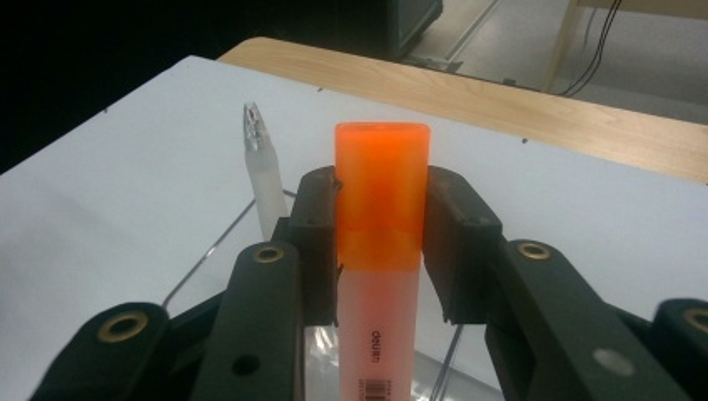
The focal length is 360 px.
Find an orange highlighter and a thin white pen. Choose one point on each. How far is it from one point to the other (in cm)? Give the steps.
Orange highlighter: pixel (379, 147), depth ≈ 9.4 cm
Thin white pen: pixel (261, 157), depth ≈ 12.9 cm
Offset in the image plane ≈ 3.9 cm
Depth offset = 12.9 - 9.4 = 3.5 cm
Straight-line distance = √(offset in the image plane² + depth offset²) = √(3.9² + 3.5²) = 5.2 cm
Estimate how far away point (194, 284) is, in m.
0.236
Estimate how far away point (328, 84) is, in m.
0.411
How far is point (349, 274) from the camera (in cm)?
10.0
